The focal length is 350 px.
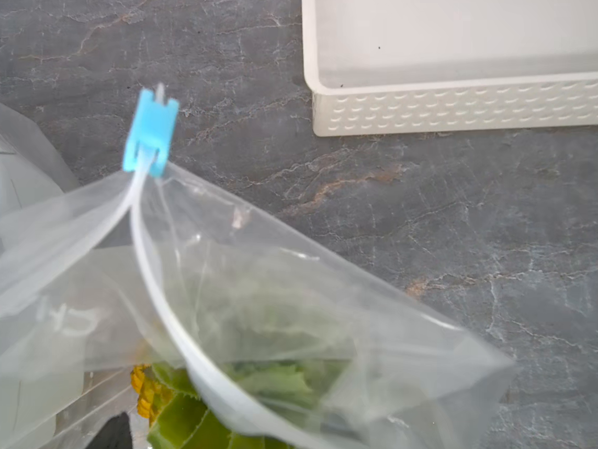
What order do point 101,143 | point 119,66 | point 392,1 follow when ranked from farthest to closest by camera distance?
point 392,1, point 119,66, point 101,143

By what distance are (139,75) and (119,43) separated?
5.2cm

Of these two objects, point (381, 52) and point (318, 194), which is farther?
point (381, 52)

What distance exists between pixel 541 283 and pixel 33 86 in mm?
546

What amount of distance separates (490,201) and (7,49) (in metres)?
0.55

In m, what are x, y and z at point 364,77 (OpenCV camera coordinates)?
(0.060, -0.137, 0.378)

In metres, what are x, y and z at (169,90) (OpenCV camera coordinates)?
(-0.144, -0.137, 0.368)

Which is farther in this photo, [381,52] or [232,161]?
[381,52]

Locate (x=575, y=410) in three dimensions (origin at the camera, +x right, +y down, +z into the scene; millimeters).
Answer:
(206, 134, 318)

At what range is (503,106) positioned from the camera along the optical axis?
33.2 centimetres

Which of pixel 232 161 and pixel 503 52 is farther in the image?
pixel 503 52

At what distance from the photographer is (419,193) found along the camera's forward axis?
0.35 m

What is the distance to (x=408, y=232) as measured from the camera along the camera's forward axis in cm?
34.5

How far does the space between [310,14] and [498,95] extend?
159mm

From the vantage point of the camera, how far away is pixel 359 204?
34.9 cm

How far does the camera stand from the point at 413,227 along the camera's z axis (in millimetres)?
347

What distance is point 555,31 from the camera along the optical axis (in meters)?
0.39

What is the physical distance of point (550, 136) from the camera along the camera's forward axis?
0.38 metres

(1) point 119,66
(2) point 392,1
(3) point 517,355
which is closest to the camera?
(3) point 517,355

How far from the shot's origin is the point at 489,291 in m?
0.34

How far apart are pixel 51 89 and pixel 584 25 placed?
54.8 centimetres

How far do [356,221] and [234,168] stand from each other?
0.13m

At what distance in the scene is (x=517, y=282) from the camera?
341 mm
